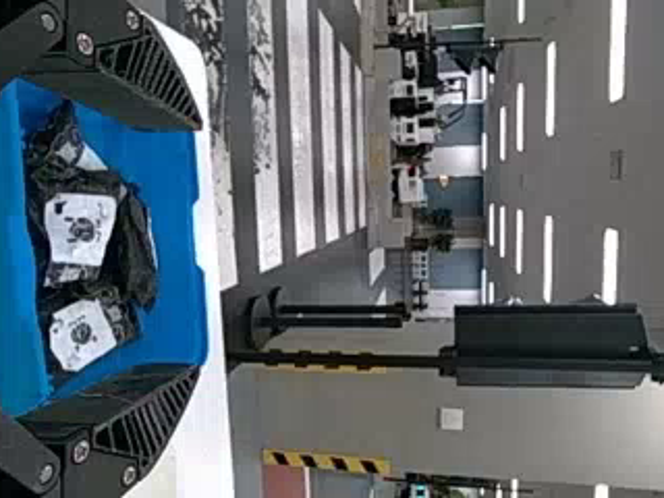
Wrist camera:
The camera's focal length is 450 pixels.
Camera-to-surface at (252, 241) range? Roughly 9.0 feet from the viewpoint.
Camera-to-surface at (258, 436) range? Roughly 9.0 feet from the viewpoint.
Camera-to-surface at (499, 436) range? Roughly 8.1 feet from the viewpoint.
